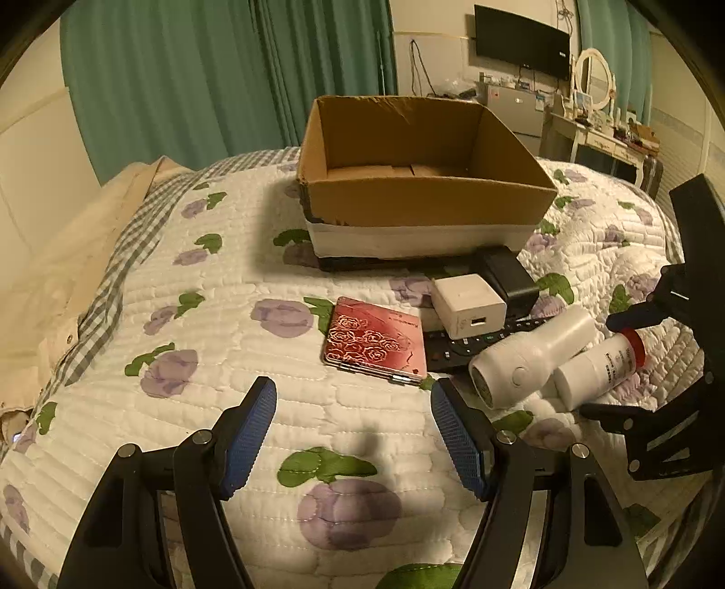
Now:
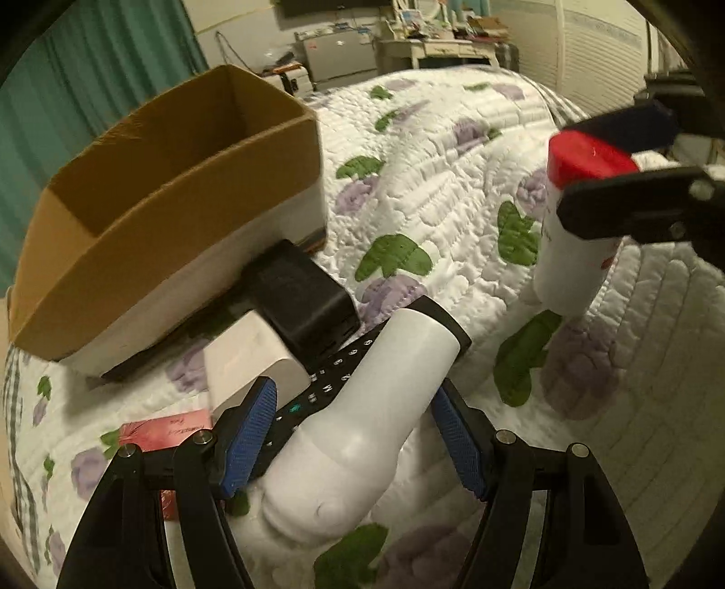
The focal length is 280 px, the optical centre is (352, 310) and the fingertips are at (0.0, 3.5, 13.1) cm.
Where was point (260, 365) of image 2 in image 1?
[489, 301]
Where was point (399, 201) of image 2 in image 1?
[567, 258]
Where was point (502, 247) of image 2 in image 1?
[611, 307]
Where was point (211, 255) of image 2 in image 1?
[459, 230]
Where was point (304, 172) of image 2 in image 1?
[532, 216]
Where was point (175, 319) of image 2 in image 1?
[415, 252]
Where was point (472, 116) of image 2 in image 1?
[618, 226]
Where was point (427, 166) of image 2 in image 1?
[586, 245]
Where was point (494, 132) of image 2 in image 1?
[626, 241]
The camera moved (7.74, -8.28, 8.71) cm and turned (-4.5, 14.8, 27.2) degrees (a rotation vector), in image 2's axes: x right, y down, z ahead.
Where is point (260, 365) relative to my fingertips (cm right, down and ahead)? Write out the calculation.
In image 1: (489, 301)
Lens distortion: too large to triangulate
Depth by eye ≈ 12.3 cm
Right of the camera ≈ -4.2 cm
Down from the camera ≈ 2.5 cm
Offset = (right, down, depth) − fingertips = (-4.2, 2.5, 12.3) − (0.0, 3.5, 13.1) = (-4.2, -1.0, -0.8) cm
If I closed now, would that point be between the fingertips? maybe
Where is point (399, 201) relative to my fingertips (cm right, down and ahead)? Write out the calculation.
In image 1: (567, 258)
Lens distortion: too large to triangulate
Depth by eye ≈ 16.7 cm
Right of the camera ≈ 3.0 cm
Down from the camera ≈ -6.9 cm
Offset = (right, down, depth) − fingertips = (3.0, -6.9, 16.7) − (0.0, 3.5, 13.1) = (3.0, -10.4, 3.6) cm
If I closed now, would that point be between the fingertips? no
